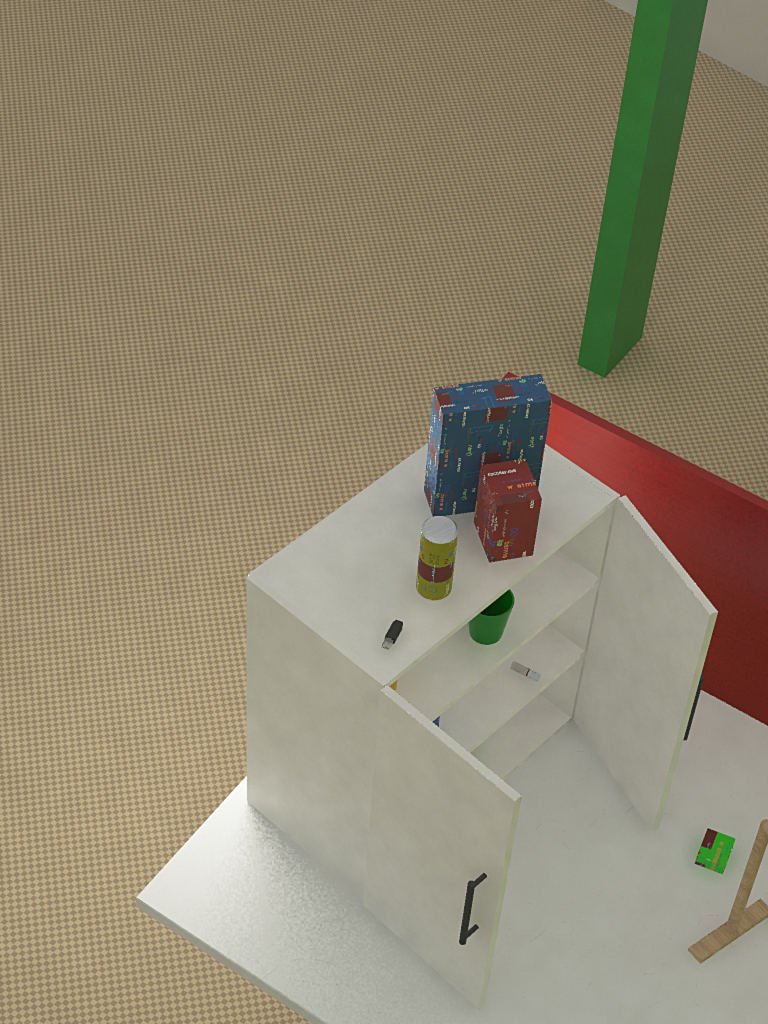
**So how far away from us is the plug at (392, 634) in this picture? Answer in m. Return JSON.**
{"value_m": 2.88}

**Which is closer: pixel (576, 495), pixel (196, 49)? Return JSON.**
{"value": "pixel (576, 495)"}

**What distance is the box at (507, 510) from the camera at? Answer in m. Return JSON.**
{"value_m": 2.92}

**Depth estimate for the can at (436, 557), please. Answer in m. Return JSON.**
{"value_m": 2.86}

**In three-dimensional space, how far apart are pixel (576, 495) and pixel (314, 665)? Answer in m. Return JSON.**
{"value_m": 0.50}

